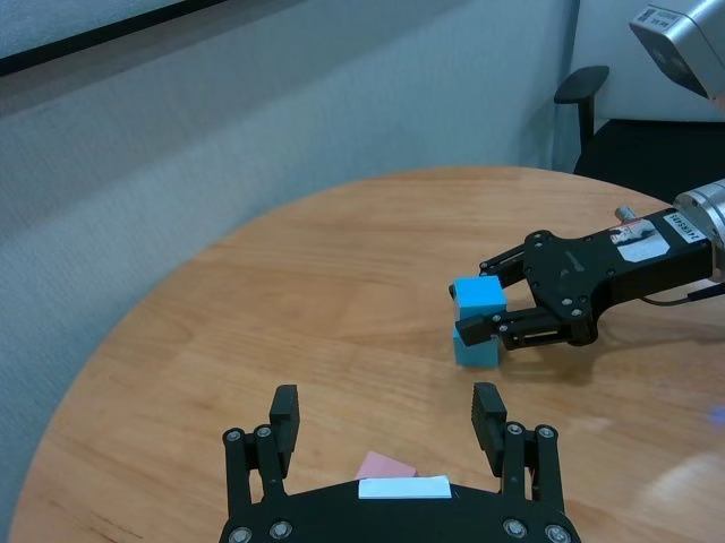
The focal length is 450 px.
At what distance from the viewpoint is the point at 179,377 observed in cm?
38.5

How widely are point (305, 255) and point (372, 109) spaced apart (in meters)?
0.346

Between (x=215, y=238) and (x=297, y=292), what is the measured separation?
0.184 meters

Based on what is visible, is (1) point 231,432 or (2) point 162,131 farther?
(2) point 162,131

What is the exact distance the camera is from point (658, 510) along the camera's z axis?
227 mm

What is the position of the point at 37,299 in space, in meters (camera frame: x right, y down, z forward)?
(-0.312, 0.023, 0.430)

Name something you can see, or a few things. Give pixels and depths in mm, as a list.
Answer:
- pink block (385, 466): 247 mm
- black office chair (583, 85): 1092 mm

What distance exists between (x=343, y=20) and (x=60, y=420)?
23.35 inches

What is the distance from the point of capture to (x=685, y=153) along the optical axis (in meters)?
1.054

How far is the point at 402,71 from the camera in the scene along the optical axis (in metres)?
0.748

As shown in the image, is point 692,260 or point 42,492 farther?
point 42,492

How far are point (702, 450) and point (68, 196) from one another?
534 millimetres

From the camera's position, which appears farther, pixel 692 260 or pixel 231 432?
pixel 692 260

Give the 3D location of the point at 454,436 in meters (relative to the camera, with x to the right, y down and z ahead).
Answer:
(0.063, 0.103, 0.284)

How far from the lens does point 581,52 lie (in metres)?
1.193

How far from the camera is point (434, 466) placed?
27.2 cm

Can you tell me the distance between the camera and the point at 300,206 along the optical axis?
0.579 meters

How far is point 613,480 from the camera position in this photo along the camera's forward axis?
0.243 metres
